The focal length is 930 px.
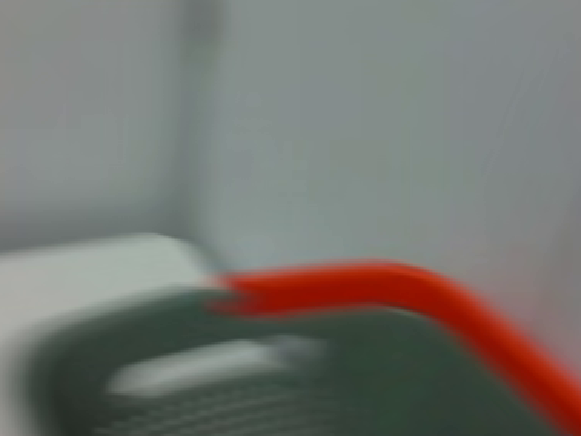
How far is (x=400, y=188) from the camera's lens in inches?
22.26

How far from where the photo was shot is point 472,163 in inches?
19.85

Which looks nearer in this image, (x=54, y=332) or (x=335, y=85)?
(x=54, y=332)

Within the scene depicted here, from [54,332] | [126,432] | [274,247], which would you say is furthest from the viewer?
[274,247]

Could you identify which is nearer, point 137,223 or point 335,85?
point 335,85

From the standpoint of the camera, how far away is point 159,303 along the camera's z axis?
0.453 metres

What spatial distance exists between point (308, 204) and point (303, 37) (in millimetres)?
119

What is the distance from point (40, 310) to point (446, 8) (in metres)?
0.396

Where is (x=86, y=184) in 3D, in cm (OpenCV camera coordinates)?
(-17.8, -2.9, 81.6)

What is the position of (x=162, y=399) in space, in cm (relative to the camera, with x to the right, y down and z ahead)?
(-6.7, 9.6, 48.9)

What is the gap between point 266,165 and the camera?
0.704m

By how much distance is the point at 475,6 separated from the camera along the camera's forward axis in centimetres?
47.7

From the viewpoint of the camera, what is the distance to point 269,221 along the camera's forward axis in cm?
71.9

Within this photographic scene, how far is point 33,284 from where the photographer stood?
741mm

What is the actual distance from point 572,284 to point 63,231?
0.505 m

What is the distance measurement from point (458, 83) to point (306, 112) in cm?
16.0

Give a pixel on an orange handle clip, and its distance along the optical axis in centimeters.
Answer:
(497, 340), 47.6 centimeters

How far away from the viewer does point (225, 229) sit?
79.4 cm
